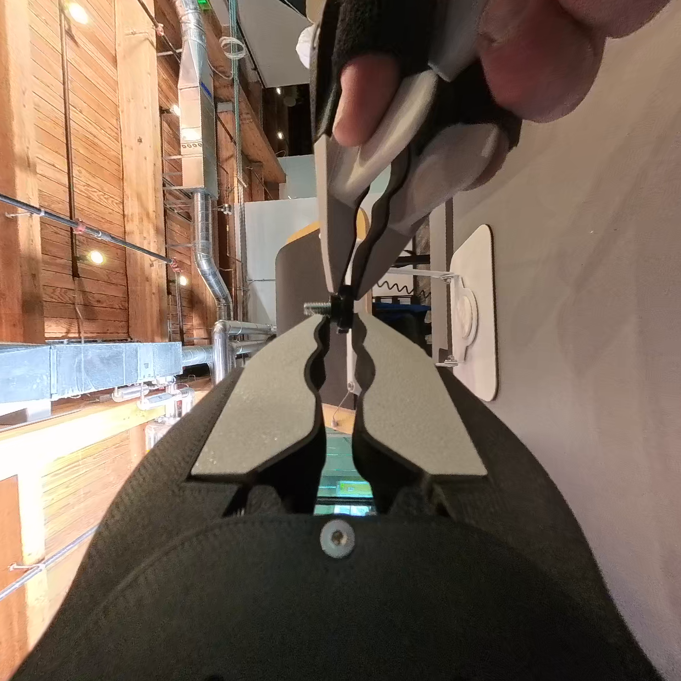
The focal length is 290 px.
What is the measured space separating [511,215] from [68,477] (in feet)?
11.889

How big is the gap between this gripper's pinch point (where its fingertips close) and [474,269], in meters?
0.323

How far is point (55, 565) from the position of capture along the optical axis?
231.5 centimetres

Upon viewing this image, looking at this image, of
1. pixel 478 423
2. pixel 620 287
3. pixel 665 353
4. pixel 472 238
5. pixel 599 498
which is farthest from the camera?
pixel 472 238

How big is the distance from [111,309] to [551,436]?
373.6 cm

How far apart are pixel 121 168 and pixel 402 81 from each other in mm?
4233

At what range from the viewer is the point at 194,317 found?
4331 mm

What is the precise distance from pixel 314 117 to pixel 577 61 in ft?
0.296

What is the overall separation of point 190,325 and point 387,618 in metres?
4.779

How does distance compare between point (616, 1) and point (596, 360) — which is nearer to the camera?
point (616, 1)

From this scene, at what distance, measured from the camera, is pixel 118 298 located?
9.963 feet

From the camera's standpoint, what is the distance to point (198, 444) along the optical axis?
0.069 metres

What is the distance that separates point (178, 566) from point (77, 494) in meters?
3.695

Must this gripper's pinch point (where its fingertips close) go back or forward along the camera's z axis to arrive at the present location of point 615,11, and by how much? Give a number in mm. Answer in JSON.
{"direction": "back", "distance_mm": 66}

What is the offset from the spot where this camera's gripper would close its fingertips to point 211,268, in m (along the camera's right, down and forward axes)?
(-1.549, -0.857, 3.290)

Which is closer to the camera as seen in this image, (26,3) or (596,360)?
(596,360)

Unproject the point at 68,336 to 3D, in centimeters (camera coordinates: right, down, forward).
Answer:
(-240.1, -3.9, 252.0)

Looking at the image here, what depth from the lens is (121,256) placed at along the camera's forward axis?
3.089 meters

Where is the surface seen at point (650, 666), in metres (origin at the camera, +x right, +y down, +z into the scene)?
(0.043, 0.045, 0.040)

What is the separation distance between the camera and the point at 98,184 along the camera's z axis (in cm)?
282.9

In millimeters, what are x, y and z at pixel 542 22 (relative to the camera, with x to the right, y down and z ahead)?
(58, -92, 82)

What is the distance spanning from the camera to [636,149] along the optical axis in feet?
0.528

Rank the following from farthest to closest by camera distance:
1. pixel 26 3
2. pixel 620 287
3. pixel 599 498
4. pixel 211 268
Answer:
1. pixel 211 268
2. pixel 26 3
3. pixel 599 498
4. pixel 620 287

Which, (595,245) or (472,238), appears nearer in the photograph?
(595,245)

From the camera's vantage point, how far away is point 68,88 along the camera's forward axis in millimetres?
2547

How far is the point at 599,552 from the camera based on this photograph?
19.5 centimetres

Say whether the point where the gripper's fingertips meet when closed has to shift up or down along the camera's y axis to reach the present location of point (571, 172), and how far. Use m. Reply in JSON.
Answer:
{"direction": "up", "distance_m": 0.114}
